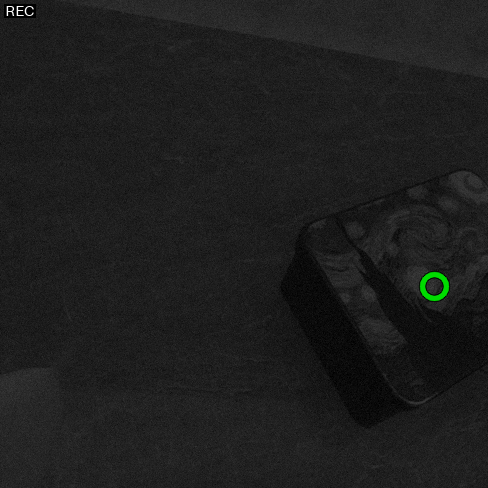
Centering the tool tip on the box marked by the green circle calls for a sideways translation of 0.10 meters right.
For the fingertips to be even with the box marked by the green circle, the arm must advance 0.18 meters.
